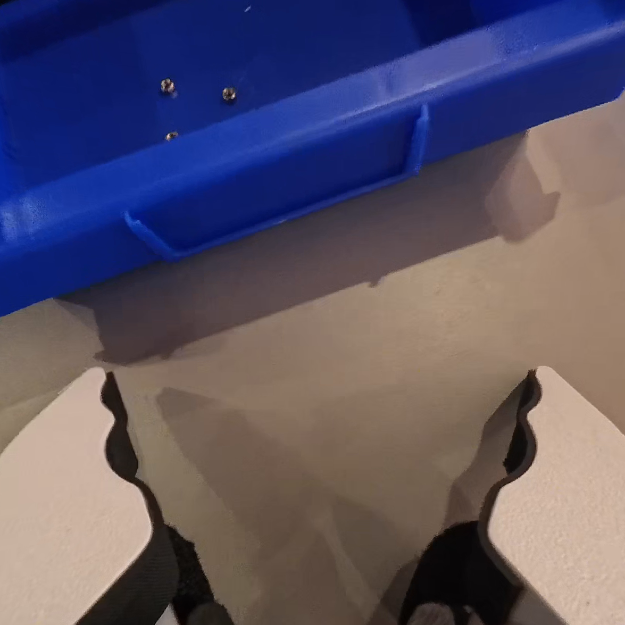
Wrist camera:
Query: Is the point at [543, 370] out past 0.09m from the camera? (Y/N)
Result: Y
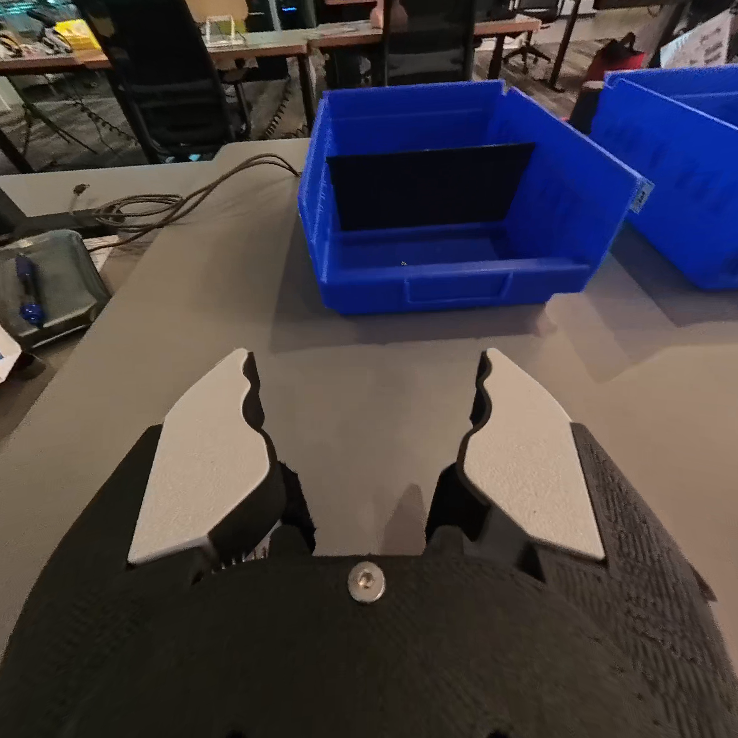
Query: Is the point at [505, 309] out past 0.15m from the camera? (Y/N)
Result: Y
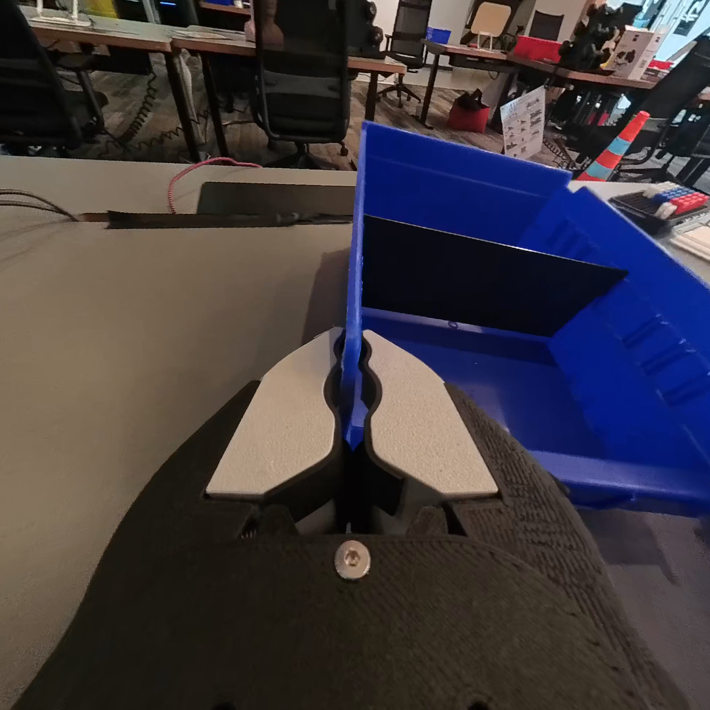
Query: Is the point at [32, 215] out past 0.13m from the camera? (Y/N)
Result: Y
